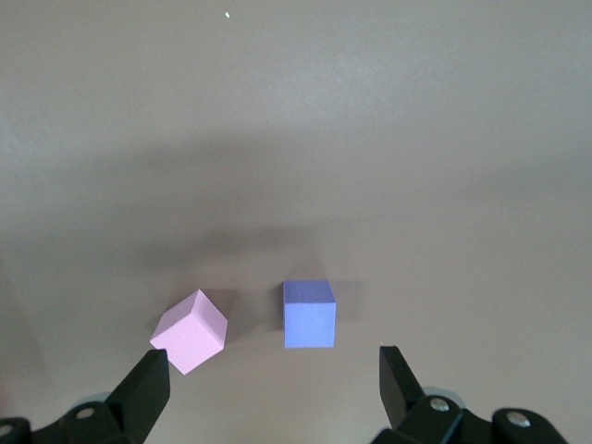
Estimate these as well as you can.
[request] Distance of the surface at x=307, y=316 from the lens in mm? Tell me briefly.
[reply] 417 millimeters or so.
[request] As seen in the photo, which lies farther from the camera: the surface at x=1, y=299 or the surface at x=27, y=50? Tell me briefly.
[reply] Looks like the surface at x=1, y=299.
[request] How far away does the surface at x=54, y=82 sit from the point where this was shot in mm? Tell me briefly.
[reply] About 379 millimeters.
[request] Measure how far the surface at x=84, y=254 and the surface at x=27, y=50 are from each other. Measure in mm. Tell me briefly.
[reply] That's roughly 229 millimeters.
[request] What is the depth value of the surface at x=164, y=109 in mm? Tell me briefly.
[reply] I'd estimate 396 millimeters.
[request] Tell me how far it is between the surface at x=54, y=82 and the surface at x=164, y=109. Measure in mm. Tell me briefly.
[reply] Straight line: 116 millimeters.
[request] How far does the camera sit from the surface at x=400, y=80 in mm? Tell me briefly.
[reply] Around 406 millimeters.
